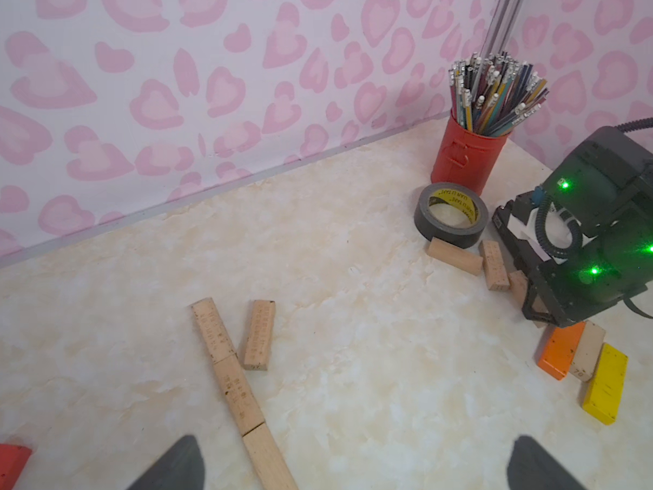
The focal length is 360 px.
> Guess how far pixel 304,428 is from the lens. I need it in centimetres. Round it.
The depth is 36 centimetres.
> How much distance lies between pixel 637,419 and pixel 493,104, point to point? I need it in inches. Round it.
I'd say 15 inches.
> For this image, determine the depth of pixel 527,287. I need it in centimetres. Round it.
Somewhere near 43 centimetres.
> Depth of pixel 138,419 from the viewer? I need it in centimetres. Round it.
37 centimetres from the camera.
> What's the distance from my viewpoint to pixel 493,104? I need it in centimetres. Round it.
47 centimetres from the camera.
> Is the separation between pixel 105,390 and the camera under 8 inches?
no
